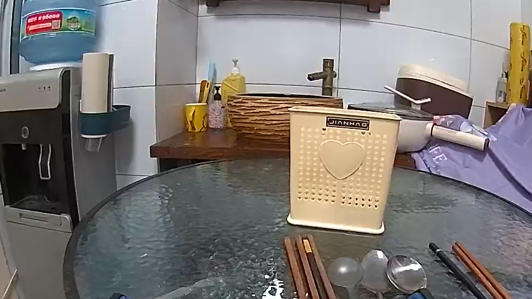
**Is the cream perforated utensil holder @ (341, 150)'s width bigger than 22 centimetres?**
no

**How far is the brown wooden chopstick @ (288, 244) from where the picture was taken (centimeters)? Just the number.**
39.8

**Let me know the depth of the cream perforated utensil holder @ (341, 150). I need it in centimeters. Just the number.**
41.4

